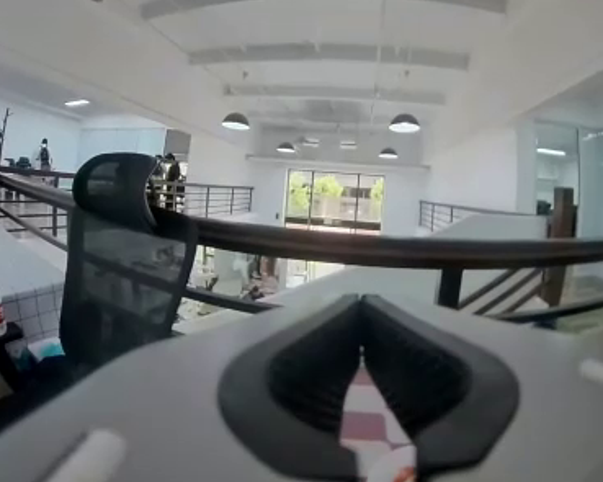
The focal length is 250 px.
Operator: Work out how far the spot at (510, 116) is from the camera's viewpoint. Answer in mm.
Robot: 2169 mm from the camera.
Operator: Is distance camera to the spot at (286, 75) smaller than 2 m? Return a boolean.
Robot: False
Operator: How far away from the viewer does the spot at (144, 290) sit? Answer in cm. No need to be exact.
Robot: Somewhere near 57 cm.
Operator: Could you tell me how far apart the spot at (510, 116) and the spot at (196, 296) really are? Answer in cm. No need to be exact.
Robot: The distance is about 370 cm.
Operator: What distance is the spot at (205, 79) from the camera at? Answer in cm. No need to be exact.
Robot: About 446 cm from the camera.
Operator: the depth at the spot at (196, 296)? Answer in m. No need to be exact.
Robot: I'd estimate 0.78 m.
